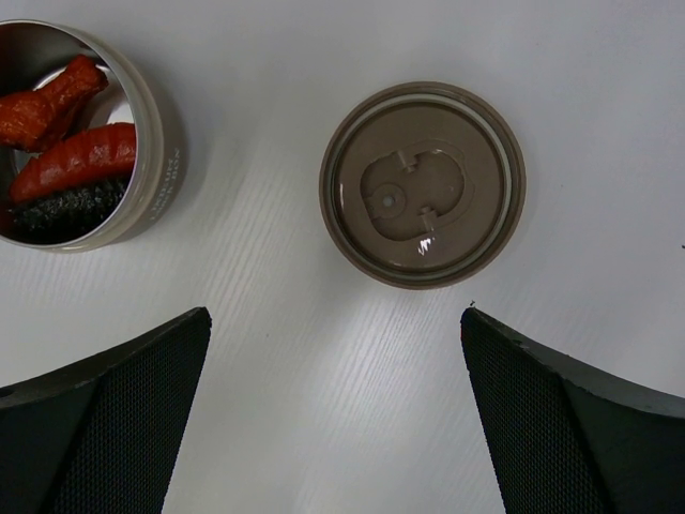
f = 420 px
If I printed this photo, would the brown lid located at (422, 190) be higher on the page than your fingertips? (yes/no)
Yes.
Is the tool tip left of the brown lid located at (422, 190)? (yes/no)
Yes.
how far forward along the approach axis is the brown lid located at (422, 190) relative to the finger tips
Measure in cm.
It's 11.4cm.
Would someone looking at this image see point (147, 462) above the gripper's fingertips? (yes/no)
No.
